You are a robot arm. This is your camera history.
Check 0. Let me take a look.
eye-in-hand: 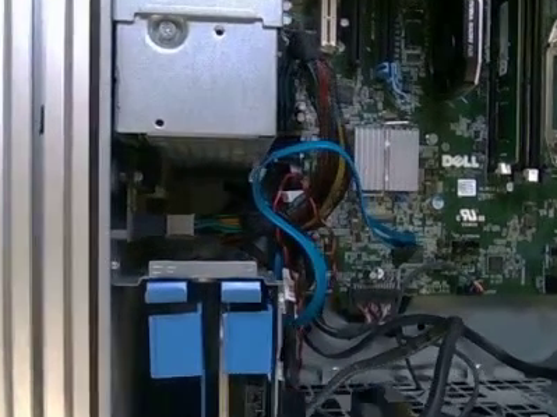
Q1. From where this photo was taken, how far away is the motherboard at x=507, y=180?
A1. It's roughly 385 millimeters from the lens.

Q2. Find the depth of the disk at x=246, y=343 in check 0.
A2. Maybe 227 millimeters.

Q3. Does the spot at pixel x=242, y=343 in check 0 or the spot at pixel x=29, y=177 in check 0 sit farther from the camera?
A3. The spot at pixel x=29, y=177 in check 0 is the farther one.

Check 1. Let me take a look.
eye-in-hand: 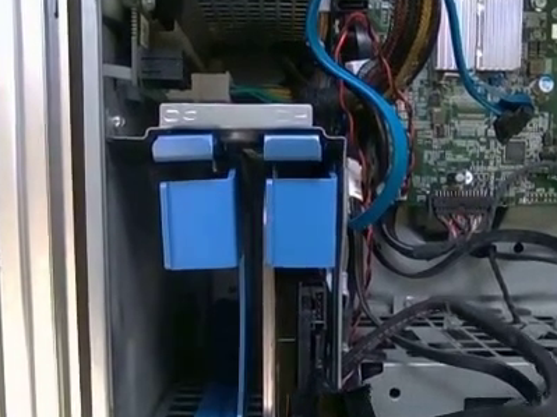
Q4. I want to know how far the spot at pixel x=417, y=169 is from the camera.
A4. 297 millimeters from the camera.

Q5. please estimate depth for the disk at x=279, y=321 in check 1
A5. It's 168 millimeters away.

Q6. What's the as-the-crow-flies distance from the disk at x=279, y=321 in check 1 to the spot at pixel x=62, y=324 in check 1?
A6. It comes to 199 millimeters.

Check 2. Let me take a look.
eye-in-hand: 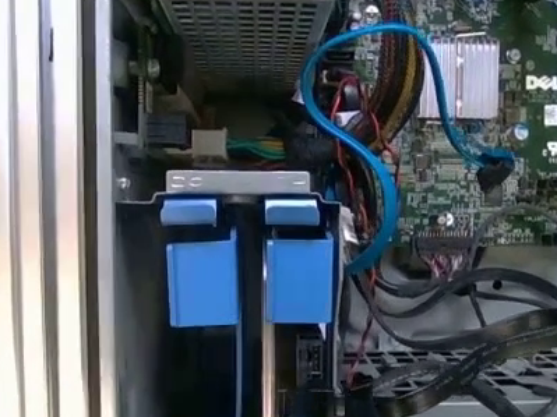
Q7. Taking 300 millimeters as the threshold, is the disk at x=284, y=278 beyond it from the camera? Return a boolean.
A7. false

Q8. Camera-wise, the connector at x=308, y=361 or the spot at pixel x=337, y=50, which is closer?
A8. The connector at x=308, y=361 is closer to the camera.

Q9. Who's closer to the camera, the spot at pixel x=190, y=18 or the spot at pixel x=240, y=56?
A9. The spot at pixel x=190, y=18 is the nearer one.

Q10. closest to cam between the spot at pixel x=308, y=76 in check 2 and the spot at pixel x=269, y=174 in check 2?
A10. Going with the spot at pixel x=269, y=174 in check 2.

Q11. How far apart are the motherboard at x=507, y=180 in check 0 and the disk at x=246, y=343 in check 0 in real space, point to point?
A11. I get 247 millimeters.

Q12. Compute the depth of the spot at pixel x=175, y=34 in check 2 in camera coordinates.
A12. Approximately 196 millimeters.

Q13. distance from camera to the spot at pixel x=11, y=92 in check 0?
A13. About 371 millimeters from the camera.

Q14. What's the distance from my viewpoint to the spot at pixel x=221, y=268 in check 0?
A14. It's roughly 228 millimeters from the lens.

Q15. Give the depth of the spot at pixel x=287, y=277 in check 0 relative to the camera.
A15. 315 millimeters or so.

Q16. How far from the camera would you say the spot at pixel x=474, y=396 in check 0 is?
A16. That's 333 millimeters.

